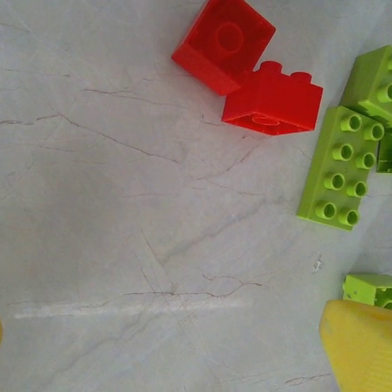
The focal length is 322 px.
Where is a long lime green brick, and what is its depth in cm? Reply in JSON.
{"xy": [338, 168], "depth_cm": 17.2}
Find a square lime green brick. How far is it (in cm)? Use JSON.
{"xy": [384, 83], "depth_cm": 16.1}
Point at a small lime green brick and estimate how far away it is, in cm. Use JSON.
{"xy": [381, 292], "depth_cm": 17.7}
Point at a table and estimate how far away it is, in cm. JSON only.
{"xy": [65, 205], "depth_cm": 14.7}
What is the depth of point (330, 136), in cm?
16.9
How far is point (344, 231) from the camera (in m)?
0.190
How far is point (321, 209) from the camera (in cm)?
16.7
